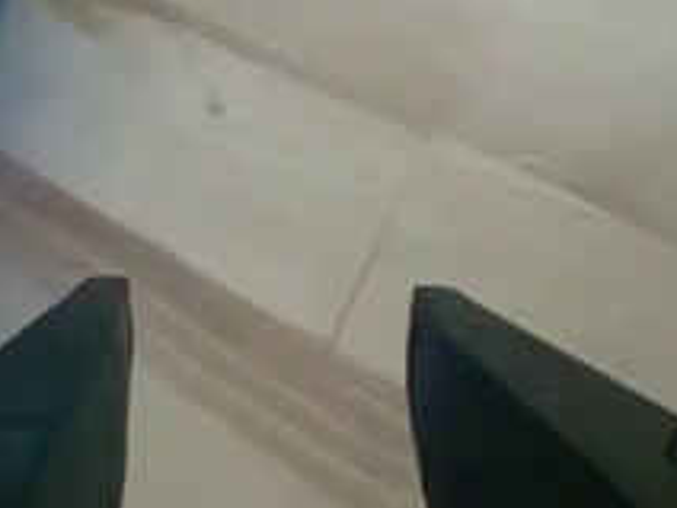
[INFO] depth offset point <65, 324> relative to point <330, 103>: -4 inches
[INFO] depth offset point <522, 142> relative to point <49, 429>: 5 inches
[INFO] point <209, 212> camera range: 8 inches
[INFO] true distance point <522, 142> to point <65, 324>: 5 inches
